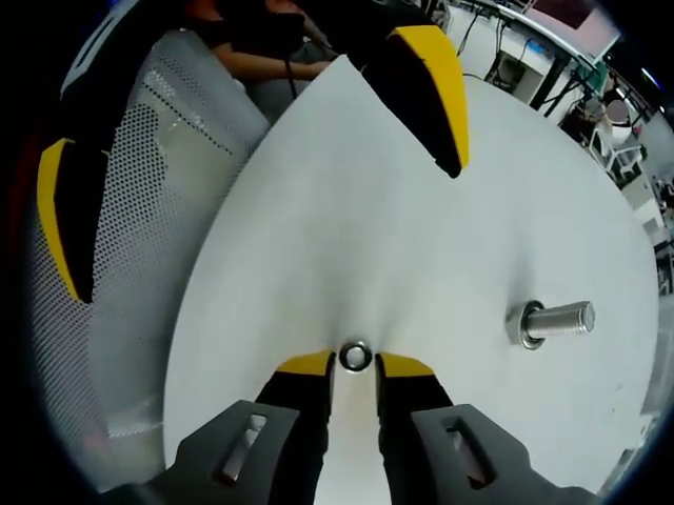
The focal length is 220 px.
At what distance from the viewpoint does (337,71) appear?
21.5 cm

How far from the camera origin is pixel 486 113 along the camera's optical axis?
19.5cm

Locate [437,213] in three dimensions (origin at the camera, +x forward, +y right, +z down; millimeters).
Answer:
(149, 66, -31)

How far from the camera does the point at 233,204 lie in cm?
15.3

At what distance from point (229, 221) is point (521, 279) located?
227mm

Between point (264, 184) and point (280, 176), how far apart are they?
1.4 centimetres

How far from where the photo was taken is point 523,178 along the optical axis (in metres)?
0.16

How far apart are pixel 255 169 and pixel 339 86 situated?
0.14 meters

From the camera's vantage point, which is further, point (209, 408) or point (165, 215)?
point (165, 215)

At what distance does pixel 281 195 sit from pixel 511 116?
322 millimetres

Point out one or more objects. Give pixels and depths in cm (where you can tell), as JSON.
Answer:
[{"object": "large bolt", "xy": [548, 319]}, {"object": "steel washer", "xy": [355, 357], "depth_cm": 11.9}]

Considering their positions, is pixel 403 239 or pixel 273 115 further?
pixel 273 115

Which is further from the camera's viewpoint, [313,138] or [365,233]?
[313,138]

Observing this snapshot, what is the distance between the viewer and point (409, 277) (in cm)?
13.5

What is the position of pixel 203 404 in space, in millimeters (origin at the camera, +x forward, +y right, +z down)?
(107, -100, 104)

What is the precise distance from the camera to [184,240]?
0.467 ft

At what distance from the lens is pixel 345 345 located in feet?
0.40

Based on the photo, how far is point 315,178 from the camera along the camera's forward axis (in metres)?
0.16
